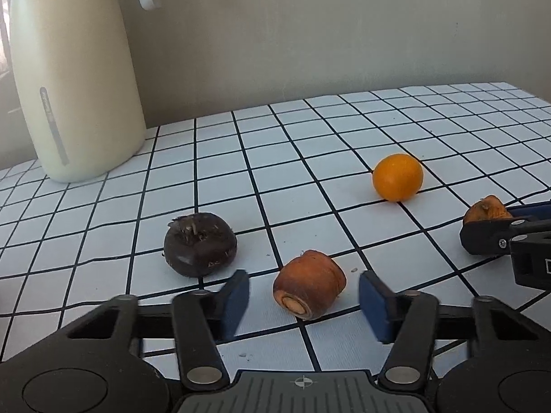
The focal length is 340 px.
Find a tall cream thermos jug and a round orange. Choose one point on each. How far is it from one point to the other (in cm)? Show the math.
Tall cream thermos jug: pixel (72, 65), depth ≈ 23.3 cm
Round orange: pixel (397, 177), depth ≈ 22.1 cm
Gap across the image ≈ 28.9 cm
Depth gap = 23.3 − 22.1 = 1.2 cm
Total distance = √(gap across the image² + depth gap²) = √(28.9² + 1.2²) = 28.9 cm
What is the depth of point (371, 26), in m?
0.42
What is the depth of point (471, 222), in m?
0.18
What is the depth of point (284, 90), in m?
0.44
